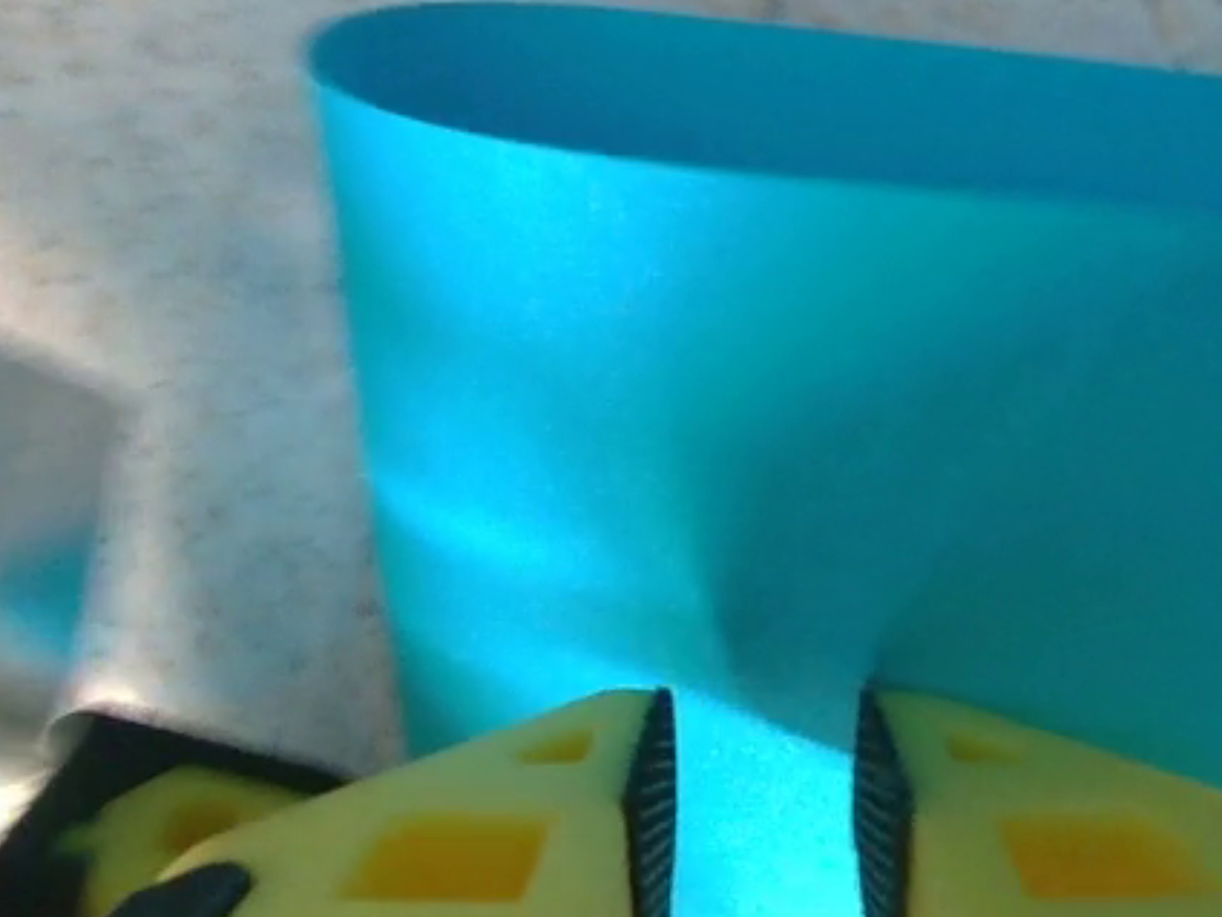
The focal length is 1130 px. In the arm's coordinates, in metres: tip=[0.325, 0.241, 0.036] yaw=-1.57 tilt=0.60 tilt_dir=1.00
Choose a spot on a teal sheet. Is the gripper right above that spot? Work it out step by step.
Teal sheet: pixel (806, 366)
Where the gripper would land: (818, 698)
Error right in the image ≈ 0.002 m
Error up in the image ≈ 0.032 m
Image right, in the arm's axes = (cos(yaw), sin(yaw)) = (cos(-1.57), sin(-1.57)) = (0.001, -1.000)
Image up, in the arm's axes = (-sin(yaw), cos(yaw)) = (1.000, 0.001)
Move = error right × image right + error up × image up = 0.002 × (0.001, -1.000) + 0.032 × (1.000, 0.001) = (0.032, -0.002) m
Target = tip + move = (0.325, 0.241) + (0.032, -0.002) = (0.357, 0.239) m
Distance to move = √(0.032² + (-0.002)²) = 0.032 m
Lined up (within 0.02 m)? 0.032 ≥ 0.02, so no
